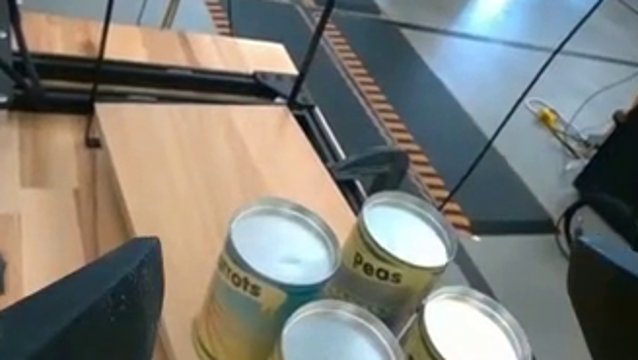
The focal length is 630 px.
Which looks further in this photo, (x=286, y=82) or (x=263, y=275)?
(x=286, y=82)

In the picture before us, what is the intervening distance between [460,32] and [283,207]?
3.268 meters

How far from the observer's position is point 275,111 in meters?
0.648

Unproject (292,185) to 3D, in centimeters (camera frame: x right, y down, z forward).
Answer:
(-2.4, 0.5, 56.9)

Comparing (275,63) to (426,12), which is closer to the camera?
(275,63)

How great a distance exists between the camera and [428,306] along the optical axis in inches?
14.73

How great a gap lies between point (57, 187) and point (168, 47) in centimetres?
26.2

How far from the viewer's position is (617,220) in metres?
2.326

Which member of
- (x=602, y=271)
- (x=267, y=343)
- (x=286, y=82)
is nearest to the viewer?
(x=602, y=271)

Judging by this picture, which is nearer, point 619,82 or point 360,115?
point 360,115

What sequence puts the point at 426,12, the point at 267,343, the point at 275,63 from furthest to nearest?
the point at 426,12 > the point at 275,63 > the point at 267,343

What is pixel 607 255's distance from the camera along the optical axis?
0.096 meters

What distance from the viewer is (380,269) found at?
15.99 inches

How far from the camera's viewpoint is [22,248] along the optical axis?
47.5cm

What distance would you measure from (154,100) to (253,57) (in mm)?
182

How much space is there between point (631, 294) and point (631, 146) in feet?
8.267

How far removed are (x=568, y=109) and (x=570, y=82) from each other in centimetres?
35.4

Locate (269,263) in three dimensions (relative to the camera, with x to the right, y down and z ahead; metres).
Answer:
(-0.028, 0.047, 0.356)

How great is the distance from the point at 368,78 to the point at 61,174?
2.204 m

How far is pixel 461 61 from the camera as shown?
315.6 centimetres

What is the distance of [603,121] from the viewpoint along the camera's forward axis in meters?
3.195

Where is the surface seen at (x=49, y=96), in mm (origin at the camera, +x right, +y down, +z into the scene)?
(-257, -80, 593)

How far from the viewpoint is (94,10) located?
2.342 meters
